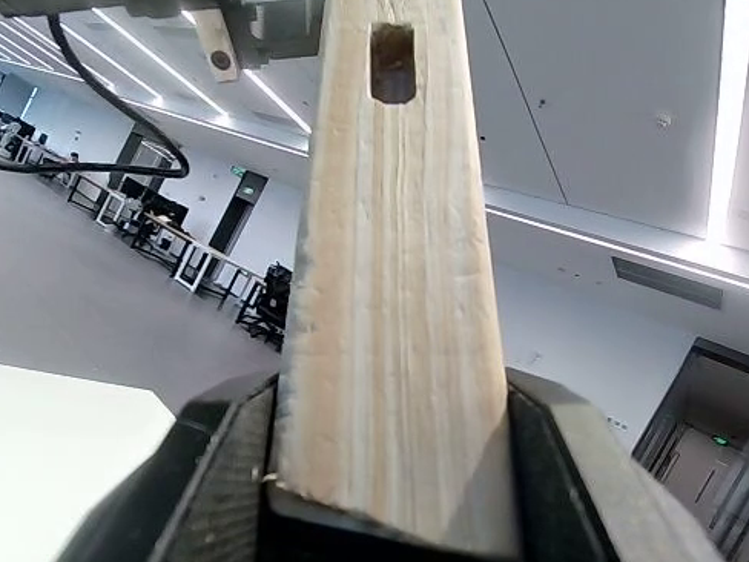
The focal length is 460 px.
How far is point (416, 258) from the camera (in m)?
0.090
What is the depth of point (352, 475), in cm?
7.4
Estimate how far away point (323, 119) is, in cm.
10.2
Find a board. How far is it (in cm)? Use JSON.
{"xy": [392, 260], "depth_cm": 9.0}
